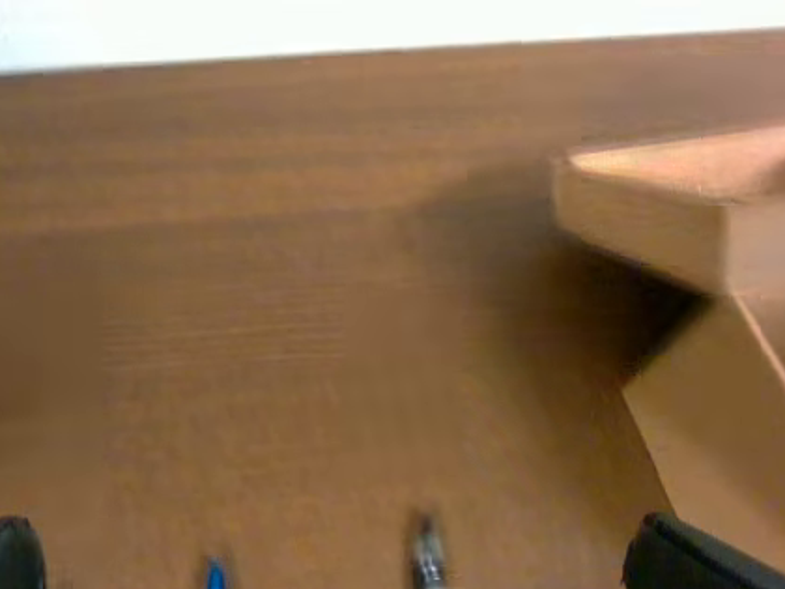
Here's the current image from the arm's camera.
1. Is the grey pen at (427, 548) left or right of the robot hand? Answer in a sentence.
The grey pen at (427, 548) lies to the gripper's right.
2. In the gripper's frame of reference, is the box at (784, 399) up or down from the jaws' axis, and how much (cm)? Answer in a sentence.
The gripper's vertical error to the box at (784, 399), expressed in its own frame, is 5.0 cm down.
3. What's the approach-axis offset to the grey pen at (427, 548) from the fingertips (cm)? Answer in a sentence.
Along where the gripper points, the separation between its tips and the grey pen at (427, 548) is 14.1 cm.
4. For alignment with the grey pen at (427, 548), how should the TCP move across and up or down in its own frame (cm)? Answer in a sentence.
The alignment correction needed for the grey pen at (427, 548) in the tool frame is 4.0 cm right and 14.4 cm down.
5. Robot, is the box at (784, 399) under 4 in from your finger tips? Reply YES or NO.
NO.
